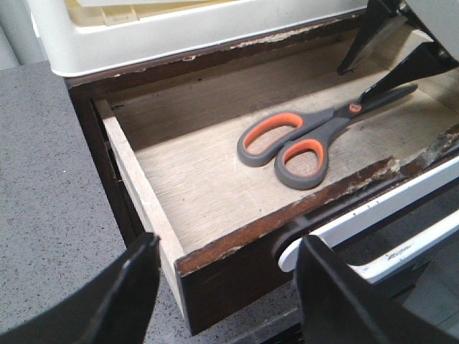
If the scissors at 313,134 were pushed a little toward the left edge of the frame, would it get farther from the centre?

No

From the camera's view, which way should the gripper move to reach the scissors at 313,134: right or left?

Right

